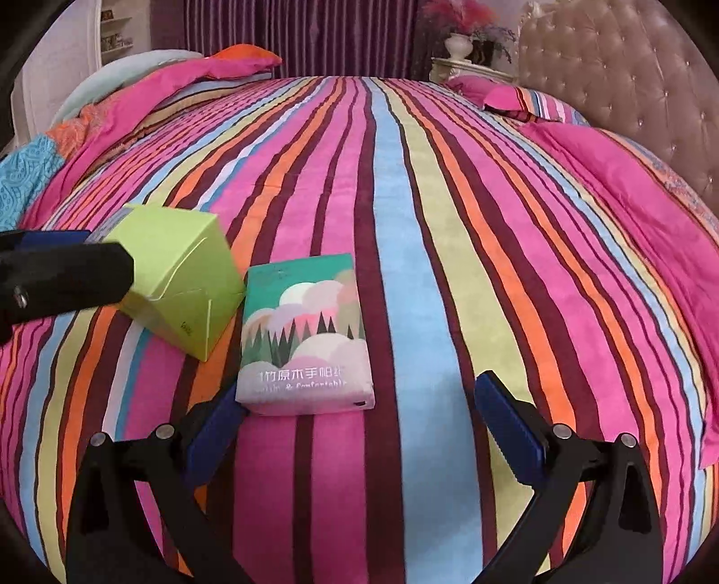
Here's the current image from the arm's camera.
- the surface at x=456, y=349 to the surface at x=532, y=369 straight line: 46 mm
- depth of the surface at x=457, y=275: 165 mm
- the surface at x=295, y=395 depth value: 94 mm
